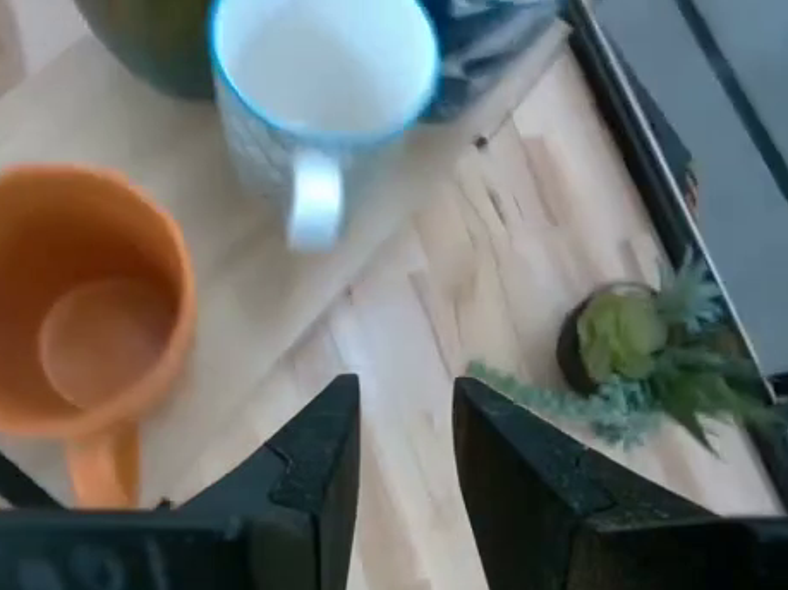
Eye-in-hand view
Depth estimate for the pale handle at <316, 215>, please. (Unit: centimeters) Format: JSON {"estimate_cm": 21.0}
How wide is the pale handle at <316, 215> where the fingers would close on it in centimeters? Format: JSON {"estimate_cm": 1.9}
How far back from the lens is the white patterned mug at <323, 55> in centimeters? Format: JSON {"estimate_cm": 20.4}
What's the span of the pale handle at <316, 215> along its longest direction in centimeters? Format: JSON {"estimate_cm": 3.9}
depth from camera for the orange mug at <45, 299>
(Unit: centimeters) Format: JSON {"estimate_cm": 24.8}
